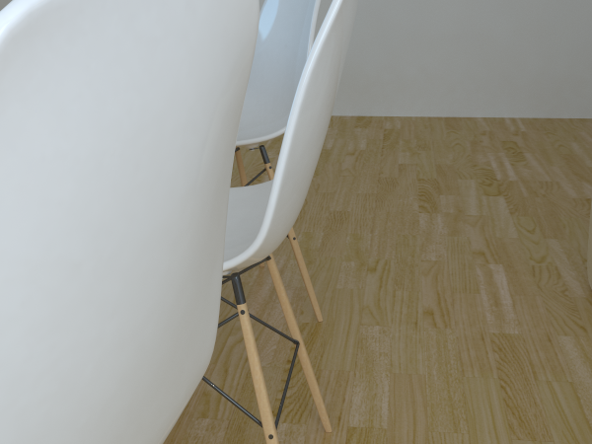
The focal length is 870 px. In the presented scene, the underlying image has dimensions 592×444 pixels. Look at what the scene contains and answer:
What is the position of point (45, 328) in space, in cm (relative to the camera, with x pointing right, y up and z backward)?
(-14, -6, -51)

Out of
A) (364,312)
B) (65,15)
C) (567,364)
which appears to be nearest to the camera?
(65,15)

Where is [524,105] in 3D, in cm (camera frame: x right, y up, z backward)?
(119, 61, -451)

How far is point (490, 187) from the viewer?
3287 millimetres

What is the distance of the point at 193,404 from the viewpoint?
5.99ft

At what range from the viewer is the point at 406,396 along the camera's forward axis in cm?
185

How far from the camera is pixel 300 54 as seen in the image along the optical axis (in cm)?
208

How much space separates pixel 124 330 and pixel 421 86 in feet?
13.5

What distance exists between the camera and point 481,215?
117 inches

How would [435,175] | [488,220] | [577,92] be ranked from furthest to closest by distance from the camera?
[577,92], [435,175], [488,220]

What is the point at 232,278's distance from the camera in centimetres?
131

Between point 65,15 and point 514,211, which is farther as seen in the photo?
point 514,211

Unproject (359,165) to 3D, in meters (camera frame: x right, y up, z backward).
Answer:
(0.26, 0.24, -3.63)

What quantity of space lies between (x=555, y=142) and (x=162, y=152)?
12.1ft

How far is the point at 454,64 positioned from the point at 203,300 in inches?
156

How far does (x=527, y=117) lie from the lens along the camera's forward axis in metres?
4.52

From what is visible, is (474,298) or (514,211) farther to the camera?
(514,211)

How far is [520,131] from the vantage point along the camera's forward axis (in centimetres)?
421

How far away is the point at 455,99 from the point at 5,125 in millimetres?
4269

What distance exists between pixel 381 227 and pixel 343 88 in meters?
1.87

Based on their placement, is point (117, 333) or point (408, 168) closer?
point (117, 333)

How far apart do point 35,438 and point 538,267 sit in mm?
2132

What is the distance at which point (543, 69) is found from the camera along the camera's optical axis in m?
4.44
